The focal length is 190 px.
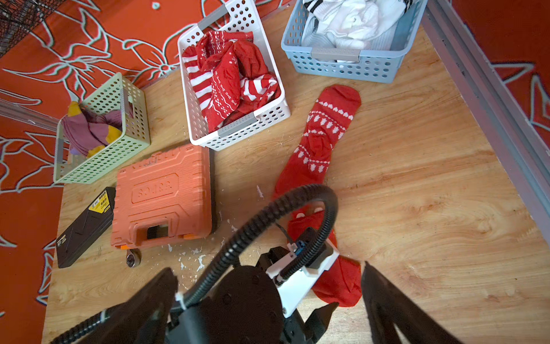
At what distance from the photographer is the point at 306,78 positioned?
426 millimetres

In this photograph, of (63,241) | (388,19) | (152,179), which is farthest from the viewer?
(63,241)

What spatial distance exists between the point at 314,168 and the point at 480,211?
0.240m

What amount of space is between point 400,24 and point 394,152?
0.784 ft

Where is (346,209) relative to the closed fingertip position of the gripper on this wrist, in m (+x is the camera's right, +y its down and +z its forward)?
(0.135, 0.018, 0.242)

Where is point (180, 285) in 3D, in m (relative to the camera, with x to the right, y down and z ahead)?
(-0.191, 0.239, 0.418)

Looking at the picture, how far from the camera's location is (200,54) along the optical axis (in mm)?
414

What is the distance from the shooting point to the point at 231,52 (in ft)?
1.189

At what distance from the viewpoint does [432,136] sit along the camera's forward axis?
12.43 inches

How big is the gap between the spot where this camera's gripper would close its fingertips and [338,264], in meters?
0.265

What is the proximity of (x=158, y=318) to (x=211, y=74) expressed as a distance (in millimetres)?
467

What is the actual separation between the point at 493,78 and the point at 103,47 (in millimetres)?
873

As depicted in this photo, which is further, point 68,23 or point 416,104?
point 68,23

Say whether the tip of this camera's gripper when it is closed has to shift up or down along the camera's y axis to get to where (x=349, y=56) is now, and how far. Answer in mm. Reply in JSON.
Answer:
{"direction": "up", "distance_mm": 217}

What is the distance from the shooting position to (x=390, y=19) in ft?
1.133

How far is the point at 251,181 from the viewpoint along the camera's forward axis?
416 mm

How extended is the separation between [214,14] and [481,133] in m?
0.565

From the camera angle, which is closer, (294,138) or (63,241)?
(294,138)

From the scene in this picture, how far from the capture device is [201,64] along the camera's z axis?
425mm

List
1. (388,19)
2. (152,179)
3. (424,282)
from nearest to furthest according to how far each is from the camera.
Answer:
1. (424,282)
2. (388,19)
3. (152,179)

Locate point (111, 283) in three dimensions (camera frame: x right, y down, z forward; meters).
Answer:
(-0.402, 0.275, 0.490)

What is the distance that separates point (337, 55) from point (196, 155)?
322 millimetres

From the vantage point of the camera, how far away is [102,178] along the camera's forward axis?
0.605 metres

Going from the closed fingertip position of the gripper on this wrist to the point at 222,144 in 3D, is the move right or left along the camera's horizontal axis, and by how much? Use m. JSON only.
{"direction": "left", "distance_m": 0.105}

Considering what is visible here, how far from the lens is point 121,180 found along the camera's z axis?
19.06 inches

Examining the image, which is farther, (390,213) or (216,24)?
(216,24)

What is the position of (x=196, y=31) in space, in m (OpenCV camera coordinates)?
(-0.180, -0.314, 0.477)
